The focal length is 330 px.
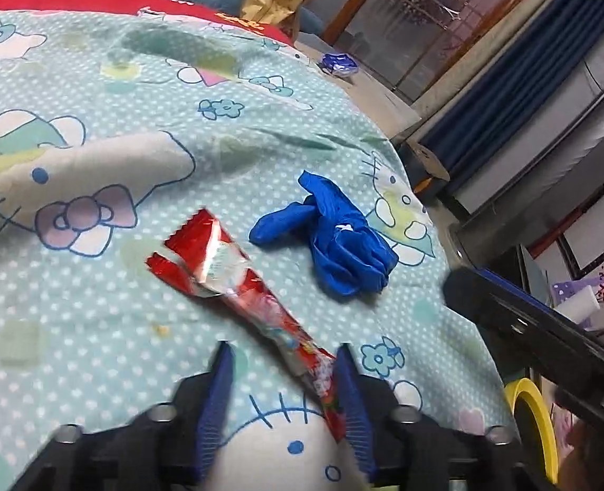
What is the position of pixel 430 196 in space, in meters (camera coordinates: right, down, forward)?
(0.740, -0.293, 1.758)

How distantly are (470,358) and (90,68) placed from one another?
1.087ft

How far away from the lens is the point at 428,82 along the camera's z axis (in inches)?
76.48

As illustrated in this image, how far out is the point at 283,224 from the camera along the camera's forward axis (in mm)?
156

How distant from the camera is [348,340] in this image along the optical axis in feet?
0.49

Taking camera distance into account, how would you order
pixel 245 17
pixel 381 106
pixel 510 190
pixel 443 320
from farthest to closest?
pixel 510 190 → pixel 381 106 → pixel 245 17 → pixel 443 320

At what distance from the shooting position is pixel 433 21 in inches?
67.62

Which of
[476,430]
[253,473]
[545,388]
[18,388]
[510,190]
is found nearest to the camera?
[18,388]

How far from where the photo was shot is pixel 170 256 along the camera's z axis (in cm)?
12.5

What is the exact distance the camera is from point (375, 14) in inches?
73.14

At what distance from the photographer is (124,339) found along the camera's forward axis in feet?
0.33

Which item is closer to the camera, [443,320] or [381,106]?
[443,320]

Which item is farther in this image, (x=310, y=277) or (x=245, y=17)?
(x=245, y=17)

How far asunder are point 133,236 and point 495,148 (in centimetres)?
206.5

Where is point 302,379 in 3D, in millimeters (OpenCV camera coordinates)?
(0, 54, 124)

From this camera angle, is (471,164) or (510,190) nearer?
(510,190)

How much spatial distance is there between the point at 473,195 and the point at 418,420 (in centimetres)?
222.1

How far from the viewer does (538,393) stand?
1.176 feet

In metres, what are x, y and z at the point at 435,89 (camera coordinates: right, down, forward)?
(0.797, -0.938, 1.656)

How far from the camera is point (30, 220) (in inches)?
3.64

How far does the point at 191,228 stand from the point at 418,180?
171.0 cm

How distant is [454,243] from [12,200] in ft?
6.43

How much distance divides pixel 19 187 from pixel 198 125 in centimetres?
11.2
